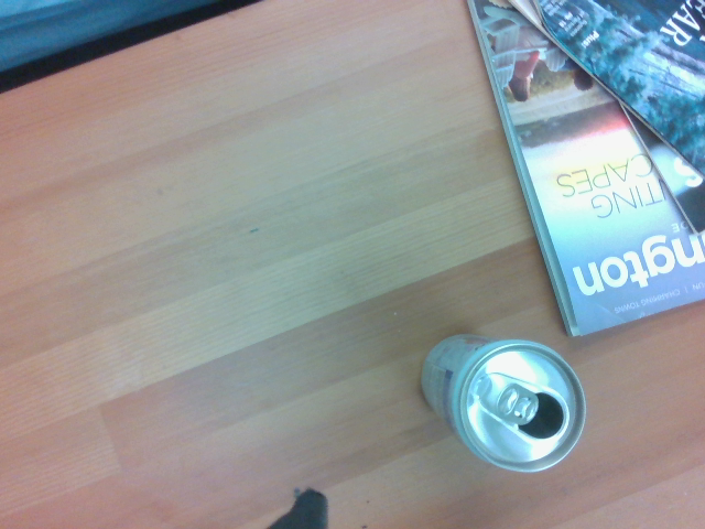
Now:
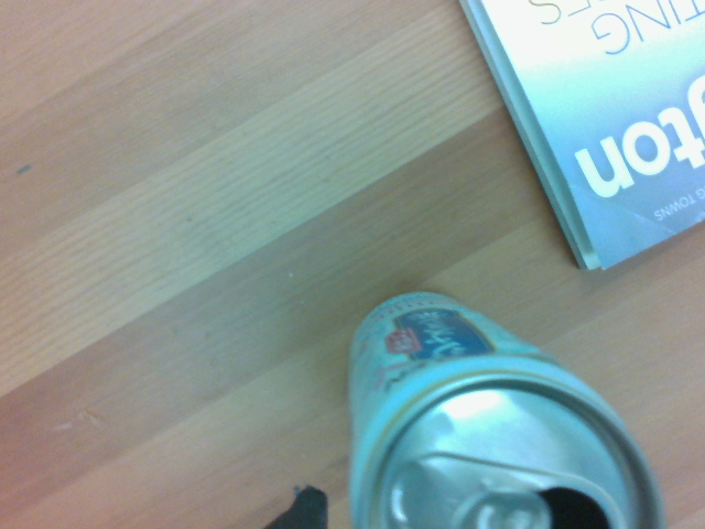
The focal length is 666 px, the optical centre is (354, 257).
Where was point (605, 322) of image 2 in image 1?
[580, 372]
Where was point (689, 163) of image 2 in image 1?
[638, 284]
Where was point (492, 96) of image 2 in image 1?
[528, 230]
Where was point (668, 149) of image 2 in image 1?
[626, 274]
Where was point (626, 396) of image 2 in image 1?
[588, 420]
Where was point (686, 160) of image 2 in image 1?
[637, 282]
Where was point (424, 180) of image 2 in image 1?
[482, 270]
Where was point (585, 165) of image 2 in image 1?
[577, 276]
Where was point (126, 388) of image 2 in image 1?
[289, 365]
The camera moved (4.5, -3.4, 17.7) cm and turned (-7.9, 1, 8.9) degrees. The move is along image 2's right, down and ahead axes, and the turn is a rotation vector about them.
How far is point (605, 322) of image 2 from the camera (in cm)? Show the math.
Same point in image 1: (580, 372)
Lens distortion: small
Corrected for the turn = (580, 372) rotated by (7.9, -1, -8.9) degrees = (573, 244)
Shift in y = 244 - 322 = -78 px
Pixels from centre = 244 - 257 = -13 px
Depth = (focal length · move down - pixels from centre · move ahead) / shift = (666 · (-3.4) - (-13) · 17.7) / (-78) = (-2264.4 - (-230.1)) / (-78) = -2034.3 / (-78) = 26.1 cm
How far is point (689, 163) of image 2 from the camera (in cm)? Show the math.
Same point in image 1: (638, 284)
Lens distortion: small
Corrected for the turn = (638, 284) rotated by (7.9, -1, -8.9) degrees = (620, 149)
Shift in x = 620 - 689 = -69 px
Pixels from centre = 620 - 354 = 266 px
Depth = (focal length · move right - pixels from centre · move ahead) / shift = (666 · 4.5 - 266 · 17.7) / (-69) = (2997 - 4708.2) / (-69) = -1711.2 / (-69) = 24.8 cm
